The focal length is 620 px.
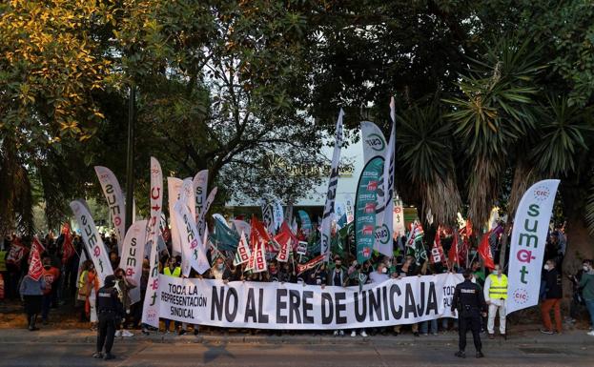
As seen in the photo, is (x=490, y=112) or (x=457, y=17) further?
(x=457, y=17)

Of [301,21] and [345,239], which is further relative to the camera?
[345,239]

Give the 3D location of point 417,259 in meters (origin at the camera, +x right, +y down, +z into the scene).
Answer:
(3.04, 1.93, 15.64)

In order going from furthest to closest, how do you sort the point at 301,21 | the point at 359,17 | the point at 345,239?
the point at 345,239, the point at 359,17, the point at 301,21

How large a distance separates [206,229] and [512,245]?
6721 millimetres

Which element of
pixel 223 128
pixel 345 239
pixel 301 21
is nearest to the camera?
pixel 301 21

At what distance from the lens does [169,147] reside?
22359mm

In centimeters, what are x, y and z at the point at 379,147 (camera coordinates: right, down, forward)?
(190, -83, 1417)

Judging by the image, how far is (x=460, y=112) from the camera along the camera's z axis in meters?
13.6

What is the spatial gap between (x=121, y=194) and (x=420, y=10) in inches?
353

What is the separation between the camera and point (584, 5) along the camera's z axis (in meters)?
11.7

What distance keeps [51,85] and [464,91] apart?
8484 millimetres

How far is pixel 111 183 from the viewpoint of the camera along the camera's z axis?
49.1 feet

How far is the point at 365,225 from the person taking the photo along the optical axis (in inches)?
524

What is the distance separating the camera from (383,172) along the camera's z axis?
13477mm

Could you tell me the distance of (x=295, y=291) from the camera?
13320mm

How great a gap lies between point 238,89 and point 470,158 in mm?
6222

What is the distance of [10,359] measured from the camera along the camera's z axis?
1064cm

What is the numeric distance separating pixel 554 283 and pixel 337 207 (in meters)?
16.9

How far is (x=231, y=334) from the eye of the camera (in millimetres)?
13445

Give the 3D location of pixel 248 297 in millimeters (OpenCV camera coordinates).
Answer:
(-1050, 2471, 13328)

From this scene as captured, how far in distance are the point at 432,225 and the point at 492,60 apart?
183 inches

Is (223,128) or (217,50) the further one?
(223,128)
